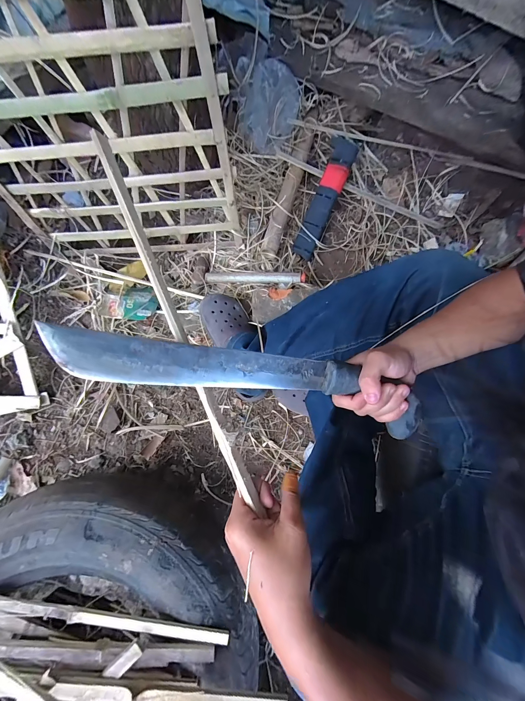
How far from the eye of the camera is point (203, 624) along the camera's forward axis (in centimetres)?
39.3

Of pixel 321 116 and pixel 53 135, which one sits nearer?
pixel 53 135

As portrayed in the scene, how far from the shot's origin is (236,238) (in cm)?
71.8

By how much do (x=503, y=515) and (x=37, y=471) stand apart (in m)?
0.870

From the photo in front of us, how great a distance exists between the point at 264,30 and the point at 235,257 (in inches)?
26.08

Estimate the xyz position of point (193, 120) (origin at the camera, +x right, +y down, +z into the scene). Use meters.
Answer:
(-0.128, -0.424, 0.498)

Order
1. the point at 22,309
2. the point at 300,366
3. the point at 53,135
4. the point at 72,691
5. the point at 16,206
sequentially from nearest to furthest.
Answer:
the point at 300,366 < the point at 72,691 < the point at 53,135 < the point at 16,206 < the point at 22,309

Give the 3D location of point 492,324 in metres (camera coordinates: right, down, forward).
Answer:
(0.296, -0.034, 0.347)

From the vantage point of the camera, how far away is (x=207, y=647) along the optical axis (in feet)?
1.255

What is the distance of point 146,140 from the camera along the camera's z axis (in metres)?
0.513

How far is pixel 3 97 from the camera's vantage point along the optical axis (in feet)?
1.541

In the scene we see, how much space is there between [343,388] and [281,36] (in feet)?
3.467

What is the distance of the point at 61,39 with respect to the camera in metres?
0.406

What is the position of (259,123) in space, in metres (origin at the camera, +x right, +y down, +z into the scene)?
(-0.008, -0.638, 0.759)

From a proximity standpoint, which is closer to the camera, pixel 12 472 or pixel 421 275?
pixel 421 275

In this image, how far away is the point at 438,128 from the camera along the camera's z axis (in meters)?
0.732

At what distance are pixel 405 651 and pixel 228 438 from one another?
0.835 feet

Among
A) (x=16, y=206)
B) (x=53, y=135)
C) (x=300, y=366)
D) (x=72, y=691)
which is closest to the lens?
(x=300, y=366)

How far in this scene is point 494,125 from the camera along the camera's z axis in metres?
0.700

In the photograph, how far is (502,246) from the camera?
2.317 feet

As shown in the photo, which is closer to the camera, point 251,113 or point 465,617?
point 465,617

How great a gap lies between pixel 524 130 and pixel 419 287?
2.284ft

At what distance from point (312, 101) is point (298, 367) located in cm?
91.7
